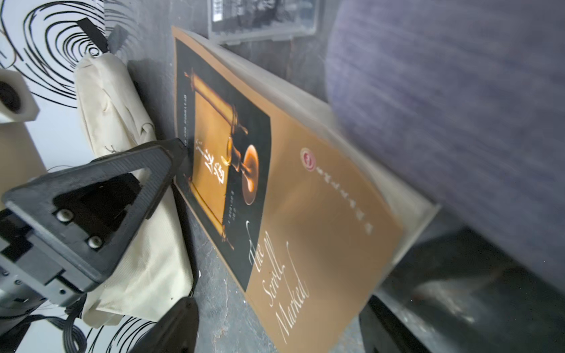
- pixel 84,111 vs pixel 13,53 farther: Pixel 13,53.
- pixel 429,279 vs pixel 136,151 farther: Pixel 136,151.
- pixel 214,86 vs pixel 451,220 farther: Pixel 214,86.
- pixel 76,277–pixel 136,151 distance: 8.0 cm.
